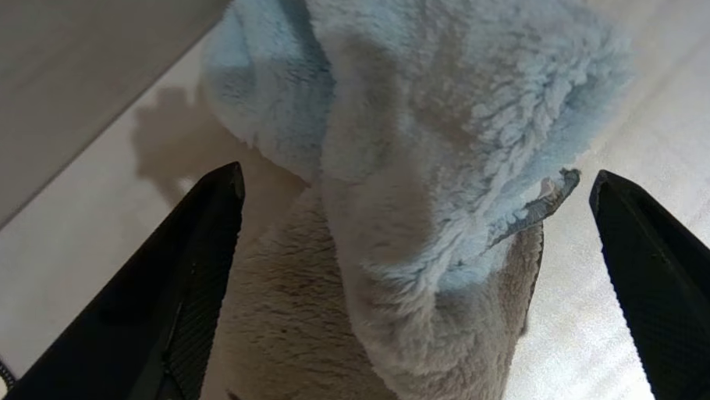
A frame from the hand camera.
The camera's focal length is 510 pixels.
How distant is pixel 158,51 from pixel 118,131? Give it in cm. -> about 3.1 centimeters
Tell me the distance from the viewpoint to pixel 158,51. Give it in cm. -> about 17.6 centimeters
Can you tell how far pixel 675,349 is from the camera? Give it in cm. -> about 8.4 centimeters
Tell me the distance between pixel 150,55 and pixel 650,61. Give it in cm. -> about 17.1 centimeters
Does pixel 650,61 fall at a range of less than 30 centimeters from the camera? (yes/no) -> yes
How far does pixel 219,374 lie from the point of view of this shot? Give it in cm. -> about 17.4 centimeters
